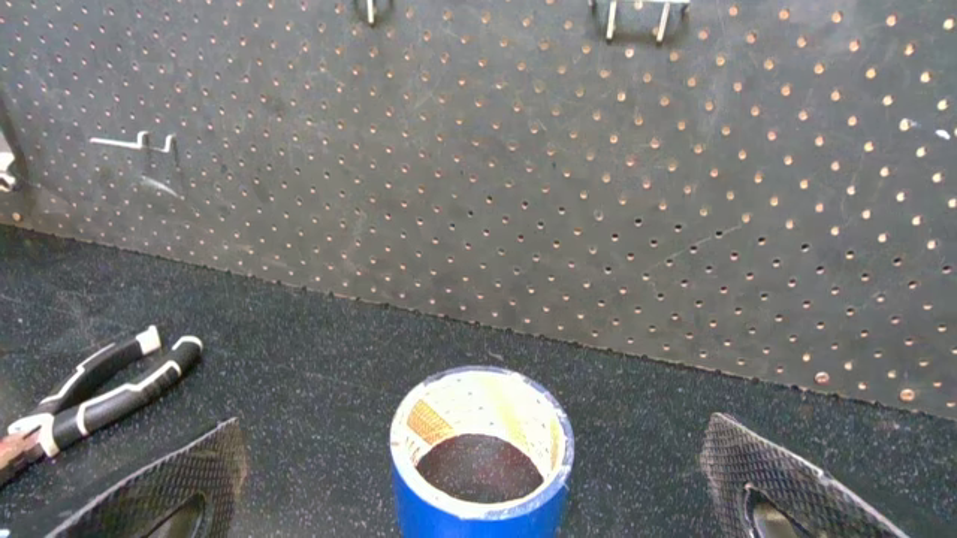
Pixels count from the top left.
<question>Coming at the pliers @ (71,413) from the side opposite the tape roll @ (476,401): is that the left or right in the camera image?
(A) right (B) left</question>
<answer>(B)</answer>
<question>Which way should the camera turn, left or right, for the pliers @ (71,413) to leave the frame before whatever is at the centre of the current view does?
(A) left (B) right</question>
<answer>(B)</answer>
